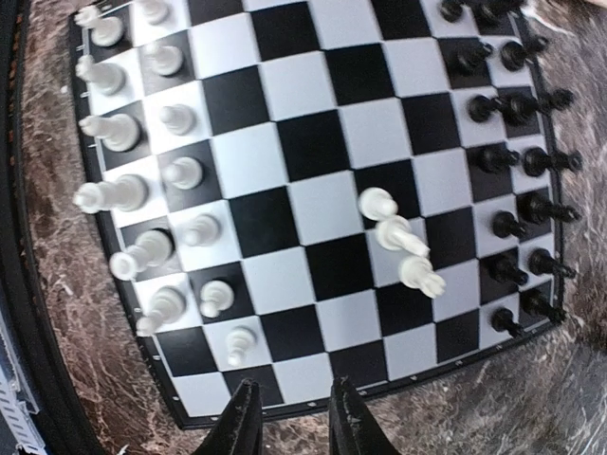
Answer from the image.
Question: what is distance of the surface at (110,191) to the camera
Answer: 12.8 cm.

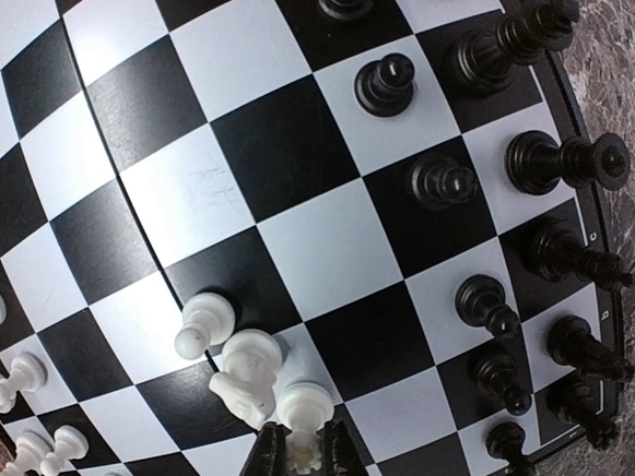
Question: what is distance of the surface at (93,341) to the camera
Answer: 10.9 cm.

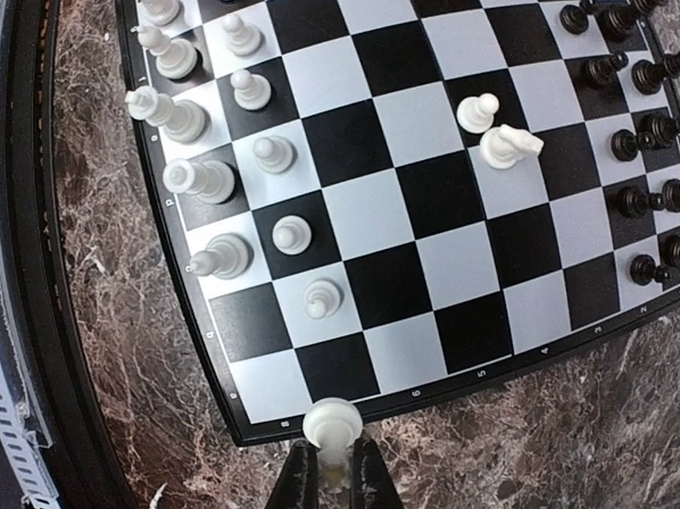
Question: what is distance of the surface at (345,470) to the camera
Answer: 8.9 cm.

